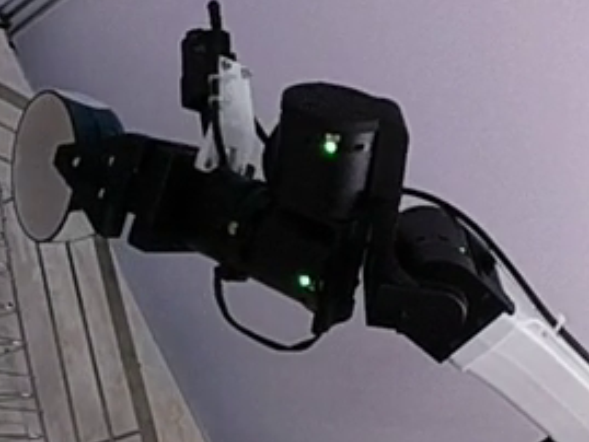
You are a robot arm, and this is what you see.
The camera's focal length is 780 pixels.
### What distance is the spot at (515, 158) from the camera at?
I'd estimate 80.2 centimetres.

### Looking at this photo, would you say the spot at (500, 141) is nearer to the camera than the spot at (397, 136)?
No.

### Distance from the spot at (515, 158) to the spot at (500, 141)?
2.4 centimetres

### Length of the straight line joining the spot at (143, 353) and the spot at (397, 136)?
Roughly 48.6 centimetres in a straight line.

### Is the spot at (132, 106) less than 200 centimetres out from the lens?
Yes.

### Estimate the real-world distance between the spot at (60, 394) and the spot at (132, 106).
It's about 39.6 centimetres.

### camera to the spot at (189, 130) distance pls
The depth is 89.2 centimetres.

### Estimate the camera's range to the spot at (143, 353).
Around 80.9 centimetres.

